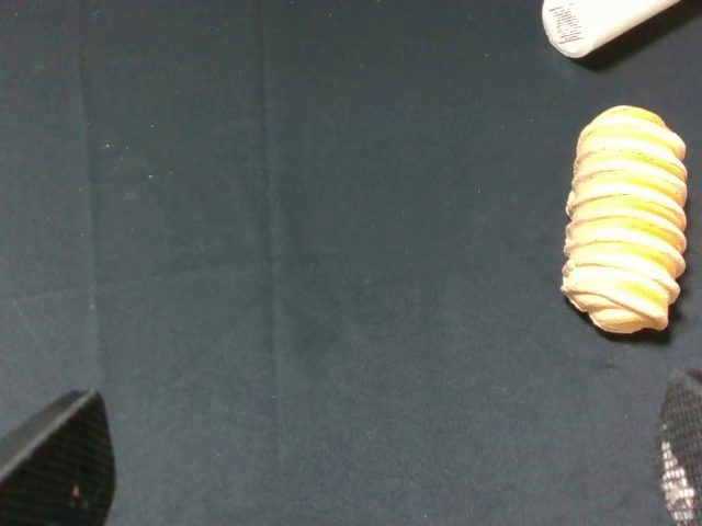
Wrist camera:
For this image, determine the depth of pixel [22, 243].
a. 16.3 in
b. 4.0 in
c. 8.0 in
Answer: a. 16.3 in
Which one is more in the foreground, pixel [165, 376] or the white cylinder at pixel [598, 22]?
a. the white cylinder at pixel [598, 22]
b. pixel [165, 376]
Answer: b. pixel [165, 376]
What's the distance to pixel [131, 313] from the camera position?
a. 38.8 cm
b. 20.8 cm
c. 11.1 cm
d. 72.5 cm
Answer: a. 38.8 cm
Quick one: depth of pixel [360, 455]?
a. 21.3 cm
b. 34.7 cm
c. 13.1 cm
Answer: b. 34.7 cm
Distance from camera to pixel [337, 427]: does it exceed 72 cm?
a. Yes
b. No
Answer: b. No
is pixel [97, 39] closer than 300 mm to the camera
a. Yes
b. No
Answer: b. No
